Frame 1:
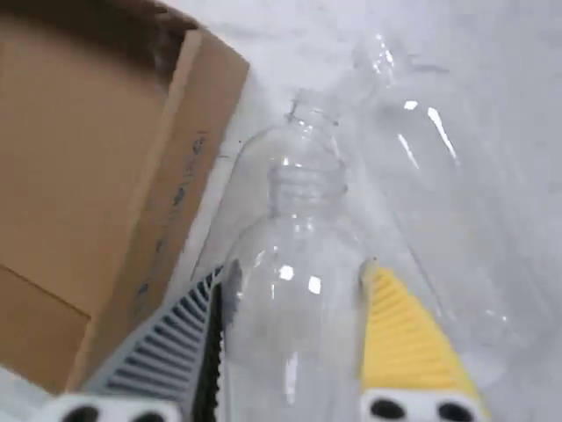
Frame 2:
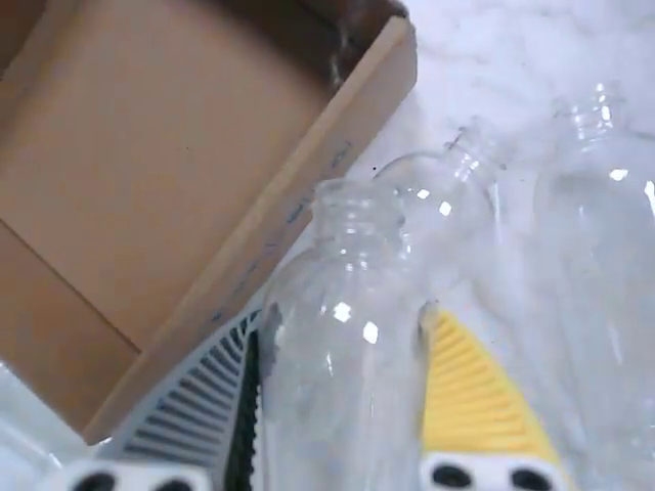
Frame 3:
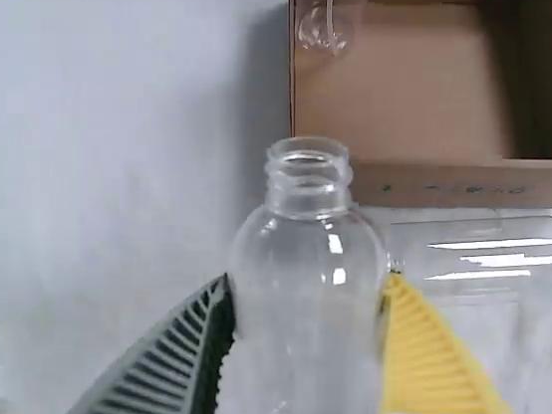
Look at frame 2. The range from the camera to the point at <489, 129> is 170 mm.
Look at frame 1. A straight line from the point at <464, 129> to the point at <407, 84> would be 29 mm long.
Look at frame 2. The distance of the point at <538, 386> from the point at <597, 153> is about 85 mm.
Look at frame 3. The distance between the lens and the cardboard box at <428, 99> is 310 mm.
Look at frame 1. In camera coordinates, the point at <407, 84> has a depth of 165 mm.
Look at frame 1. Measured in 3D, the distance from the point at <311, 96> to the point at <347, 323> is 103 mm.
